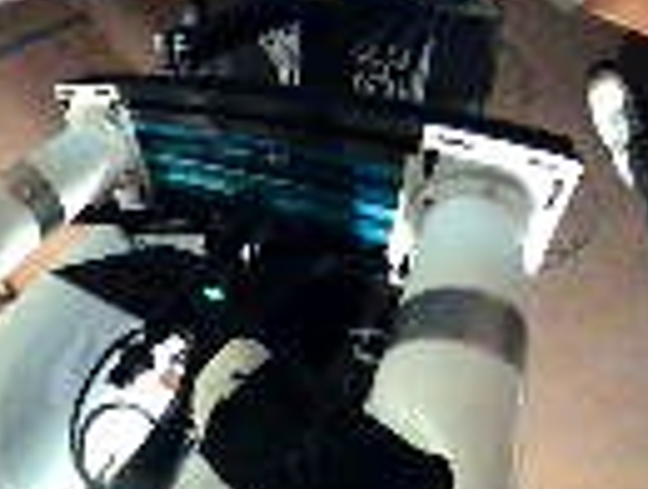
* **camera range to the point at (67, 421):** 0.705 meters.
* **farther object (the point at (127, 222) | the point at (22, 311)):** The point at (22, 311).
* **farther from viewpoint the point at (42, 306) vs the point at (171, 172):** The point at (42, 306).
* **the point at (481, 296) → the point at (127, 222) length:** 0.453 meters.
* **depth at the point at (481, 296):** 0.228 meters.
